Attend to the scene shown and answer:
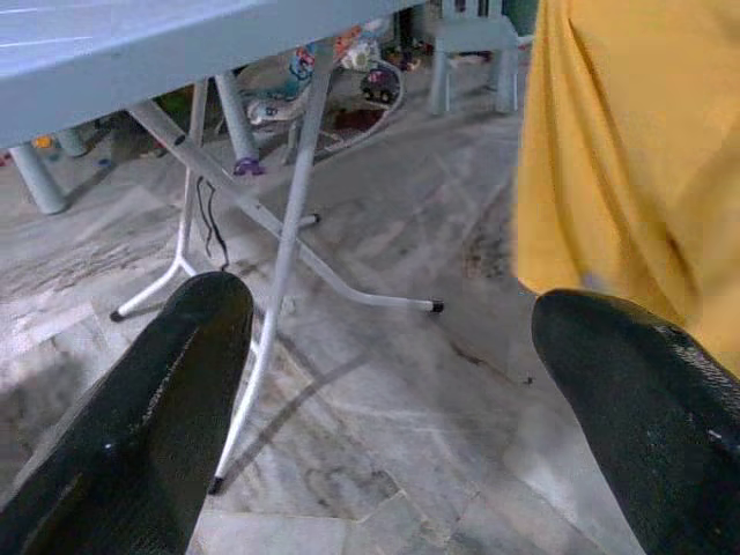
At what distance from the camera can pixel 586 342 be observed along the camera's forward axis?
0.085 m

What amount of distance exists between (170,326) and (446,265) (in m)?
1.153

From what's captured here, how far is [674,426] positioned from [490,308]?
105.0 cm

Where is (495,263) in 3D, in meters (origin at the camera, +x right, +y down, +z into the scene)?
(0.308, -0.031, 1.199)

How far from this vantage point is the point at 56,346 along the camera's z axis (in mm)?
1094

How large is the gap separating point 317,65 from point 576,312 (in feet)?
2.087

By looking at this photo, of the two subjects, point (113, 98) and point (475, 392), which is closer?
point (113, 98)

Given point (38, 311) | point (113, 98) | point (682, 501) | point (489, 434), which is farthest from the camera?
point (38, 311)

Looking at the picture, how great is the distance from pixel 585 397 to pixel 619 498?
0.017 metres

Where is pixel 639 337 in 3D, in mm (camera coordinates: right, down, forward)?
(42, 10, 74)

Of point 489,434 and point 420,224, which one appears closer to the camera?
point 489,434

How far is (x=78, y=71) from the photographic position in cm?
33.3

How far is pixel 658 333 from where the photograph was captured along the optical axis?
0.073 metres

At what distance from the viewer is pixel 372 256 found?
1.254m

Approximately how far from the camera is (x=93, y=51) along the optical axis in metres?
0.339

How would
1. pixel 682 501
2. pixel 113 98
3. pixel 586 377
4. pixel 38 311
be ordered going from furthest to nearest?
1. pixel 38 311
2. pixel 113 98
3. pixel 586 377
4. pixel 682 501

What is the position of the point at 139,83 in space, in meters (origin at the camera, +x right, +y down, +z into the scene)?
(-0.180, -0.146, 0.359)

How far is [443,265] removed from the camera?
120.7 cm

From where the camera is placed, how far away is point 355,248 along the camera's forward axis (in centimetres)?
128.3

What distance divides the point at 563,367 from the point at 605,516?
83.2 cm

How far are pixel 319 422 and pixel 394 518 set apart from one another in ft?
0.739

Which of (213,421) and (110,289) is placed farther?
(110,289)

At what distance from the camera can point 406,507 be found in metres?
0.791
